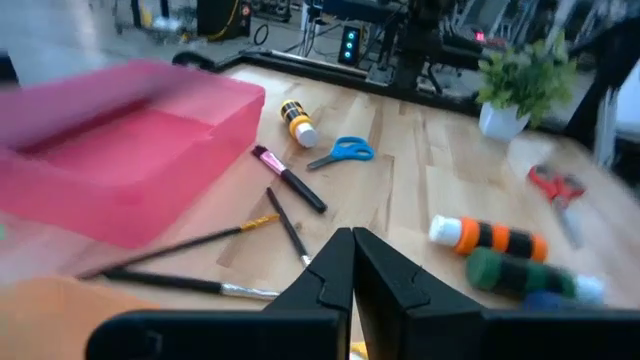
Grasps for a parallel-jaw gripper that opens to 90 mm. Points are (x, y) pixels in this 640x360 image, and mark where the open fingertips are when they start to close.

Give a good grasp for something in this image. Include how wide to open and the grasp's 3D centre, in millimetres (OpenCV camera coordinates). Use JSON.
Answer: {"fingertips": [[265, 182], [304, 171]], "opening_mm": 53, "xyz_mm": [-42, -7, 366]}

